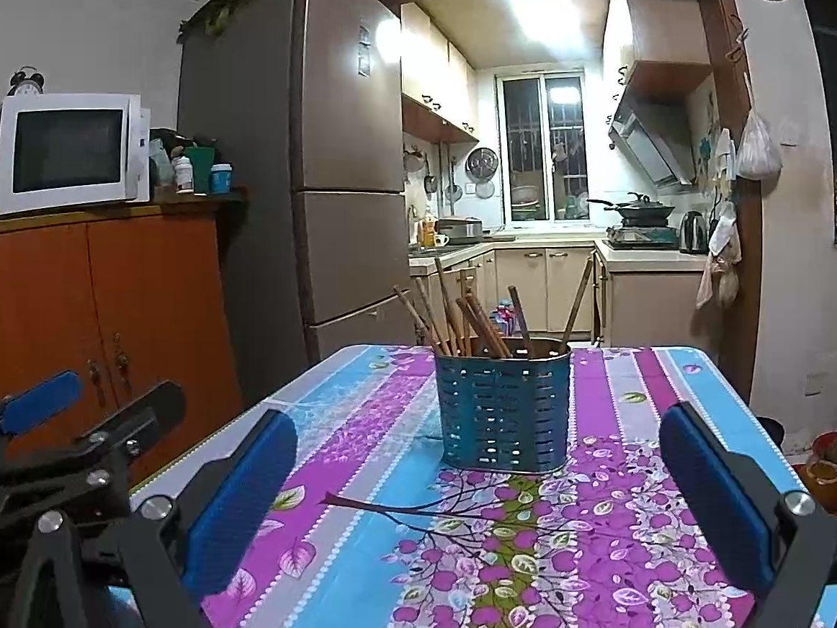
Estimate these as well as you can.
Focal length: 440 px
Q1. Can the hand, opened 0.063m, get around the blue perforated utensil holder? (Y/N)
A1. N

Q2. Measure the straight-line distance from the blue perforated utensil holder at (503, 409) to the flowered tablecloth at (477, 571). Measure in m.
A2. 0.180m

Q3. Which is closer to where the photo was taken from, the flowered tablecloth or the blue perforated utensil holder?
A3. The flowered tablecloth

